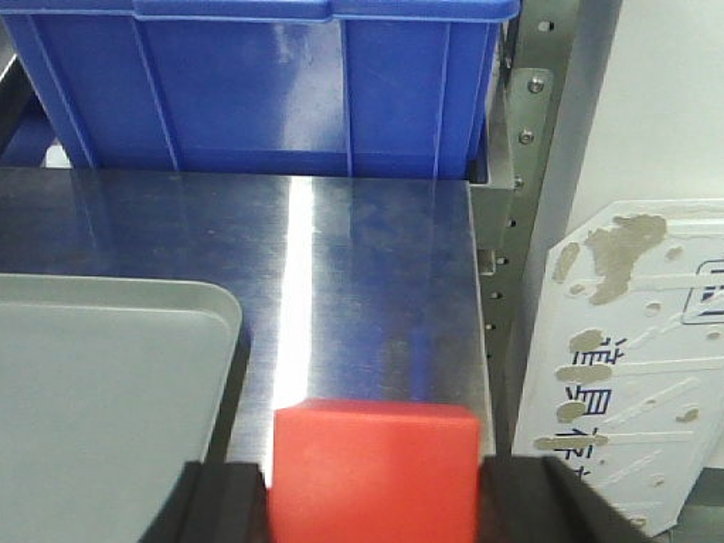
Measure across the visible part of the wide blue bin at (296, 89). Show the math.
True span ≈ 32.1 cm
Edges: (36, 89), (486, 89)
Span in the image = 486 - 36 = 450 px
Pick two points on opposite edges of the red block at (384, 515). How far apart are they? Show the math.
True span ≈ 3.2 cm
Edges: (269, 512), (474, 519)
Span in the image = √((474 - 269)² + (519 - 512)²) = 205 px
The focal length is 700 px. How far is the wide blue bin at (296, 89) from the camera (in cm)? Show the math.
Distance = focal length · true span / span in the image = 700 · 32.1 / 450 = 49.9 cm
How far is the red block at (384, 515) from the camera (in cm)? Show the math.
Distance = focal length · true span / span in the image = 700 · 3.2 / 205 = 10.9 cm
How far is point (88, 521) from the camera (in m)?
0.318
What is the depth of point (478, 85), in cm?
49.8
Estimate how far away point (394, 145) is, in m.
0.537
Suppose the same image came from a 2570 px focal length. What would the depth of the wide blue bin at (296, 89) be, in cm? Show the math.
Distance = focal length · true span / span in the image = 2570 · 32.1 / 450 = 183.3 cm
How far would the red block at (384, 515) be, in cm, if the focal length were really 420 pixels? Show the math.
Distance = focal length · true span / span in the image = 420 · 3.2 / 205 = 6.6 cm
